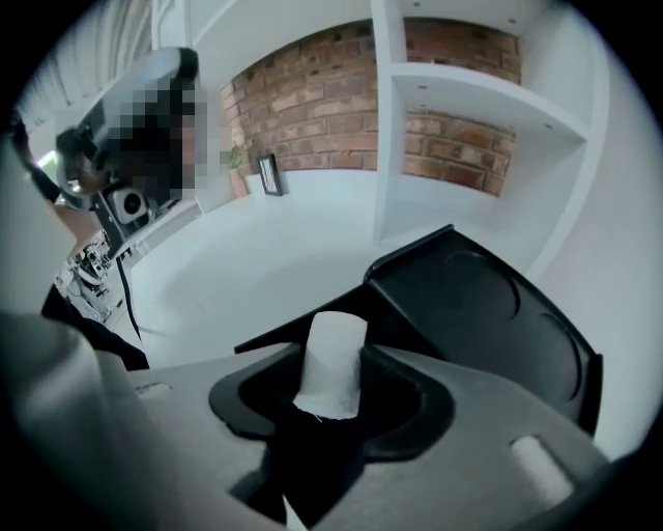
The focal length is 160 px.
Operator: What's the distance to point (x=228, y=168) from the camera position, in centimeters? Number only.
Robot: 63.0
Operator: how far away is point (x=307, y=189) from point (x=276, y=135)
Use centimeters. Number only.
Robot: 30.2
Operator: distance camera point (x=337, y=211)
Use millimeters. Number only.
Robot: 399
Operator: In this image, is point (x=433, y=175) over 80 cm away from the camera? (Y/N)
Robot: N
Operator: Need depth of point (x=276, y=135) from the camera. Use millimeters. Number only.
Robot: 520
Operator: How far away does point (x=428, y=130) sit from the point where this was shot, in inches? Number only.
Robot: 12.6
